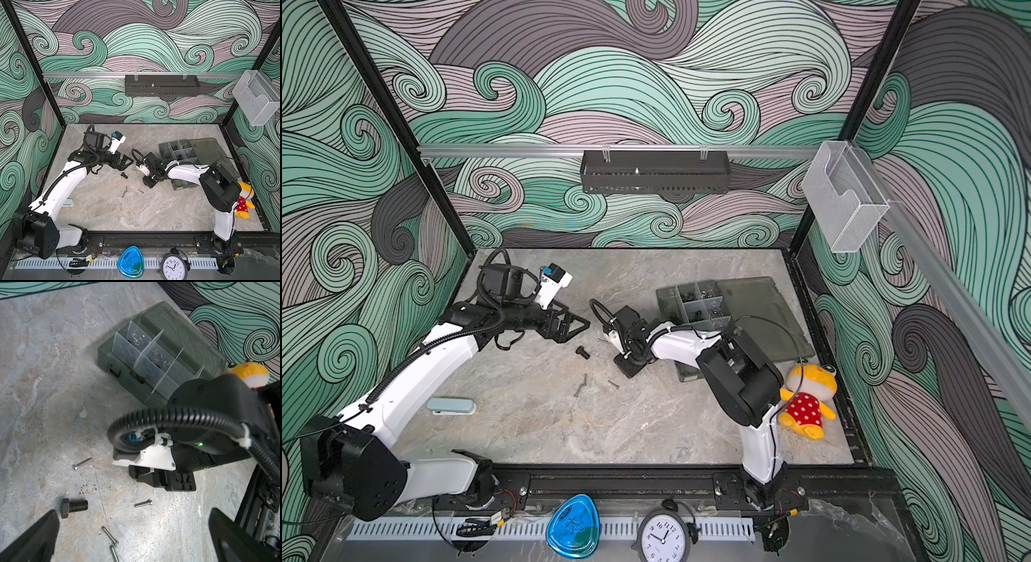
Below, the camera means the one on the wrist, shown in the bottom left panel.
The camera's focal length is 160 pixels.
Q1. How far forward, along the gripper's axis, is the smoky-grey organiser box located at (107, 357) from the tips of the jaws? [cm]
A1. approximately 31.0 cm

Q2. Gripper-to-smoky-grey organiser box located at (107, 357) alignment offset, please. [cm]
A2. left: 5.9 cm, up: 5.5 cm

